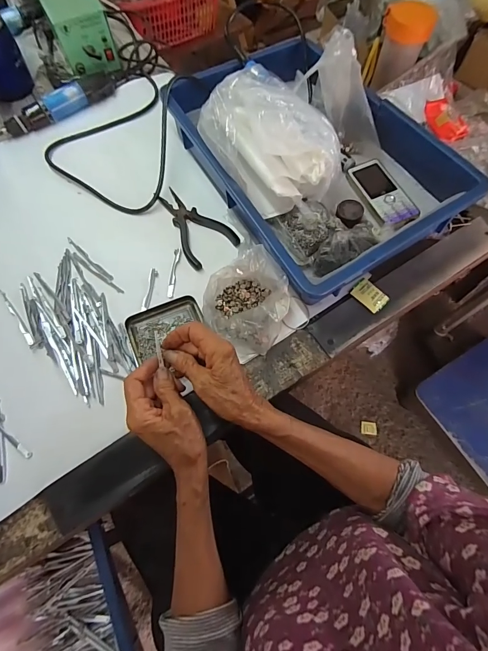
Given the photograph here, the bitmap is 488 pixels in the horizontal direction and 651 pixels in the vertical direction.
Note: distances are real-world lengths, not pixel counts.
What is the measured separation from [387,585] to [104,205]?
576 millimetres

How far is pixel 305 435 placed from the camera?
34.8cm

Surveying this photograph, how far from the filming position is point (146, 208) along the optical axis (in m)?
0.543

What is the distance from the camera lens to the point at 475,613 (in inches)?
7.82

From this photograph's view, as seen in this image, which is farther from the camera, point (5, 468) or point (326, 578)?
point (5, 468)

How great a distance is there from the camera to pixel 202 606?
1.036 feet

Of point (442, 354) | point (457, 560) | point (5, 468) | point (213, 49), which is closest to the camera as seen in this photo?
point (457, 560)

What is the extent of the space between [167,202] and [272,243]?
0.680 feet

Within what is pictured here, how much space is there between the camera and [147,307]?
0.473 m

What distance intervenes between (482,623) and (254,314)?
0.340 m

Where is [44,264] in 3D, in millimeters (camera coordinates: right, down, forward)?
(-288, -88, 500)

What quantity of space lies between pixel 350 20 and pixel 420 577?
34.01 inches

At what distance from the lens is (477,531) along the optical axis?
0.255 m

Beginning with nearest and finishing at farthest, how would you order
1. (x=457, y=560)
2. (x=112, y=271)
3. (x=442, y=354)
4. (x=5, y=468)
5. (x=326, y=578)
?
(x=457, y=560)
(x=326, y=578)
(x=5, y=468)
(x=112, y=271)
(x=442, y=354)

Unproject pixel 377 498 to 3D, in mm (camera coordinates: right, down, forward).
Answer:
(134, 175, 349)

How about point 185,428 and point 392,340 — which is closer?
point 185,428

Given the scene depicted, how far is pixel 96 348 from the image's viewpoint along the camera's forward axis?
1.455 feet

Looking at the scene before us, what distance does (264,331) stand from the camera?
440 millimetres

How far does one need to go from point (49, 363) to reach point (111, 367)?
79 millimetres

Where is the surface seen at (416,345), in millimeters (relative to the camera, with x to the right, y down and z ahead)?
(584, 69, 1173)

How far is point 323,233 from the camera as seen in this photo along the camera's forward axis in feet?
1.592

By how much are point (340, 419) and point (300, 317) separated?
2.379 ft

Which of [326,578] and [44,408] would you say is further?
[44,408]
